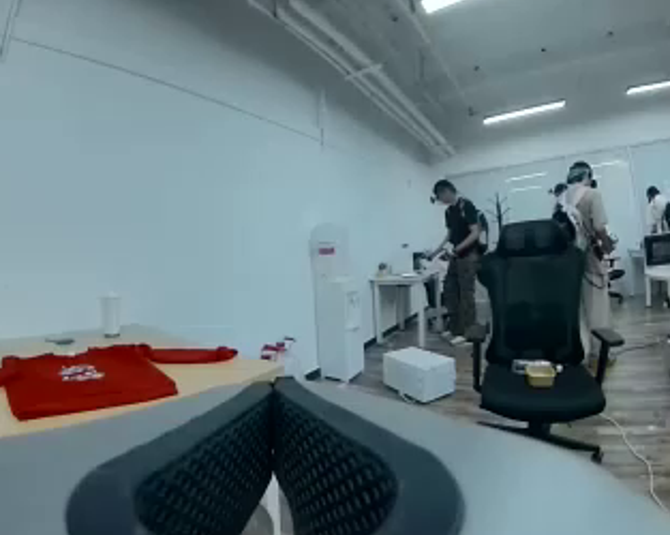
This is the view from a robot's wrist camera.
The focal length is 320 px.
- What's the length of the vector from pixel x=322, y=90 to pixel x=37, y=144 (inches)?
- Roughly 108.5 inches in a straight line.
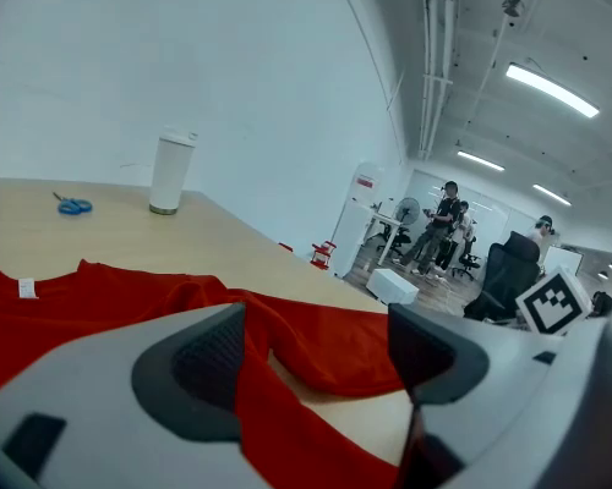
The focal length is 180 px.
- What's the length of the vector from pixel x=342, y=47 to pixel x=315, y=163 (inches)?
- Roughly 32.1 inches in a straight line.
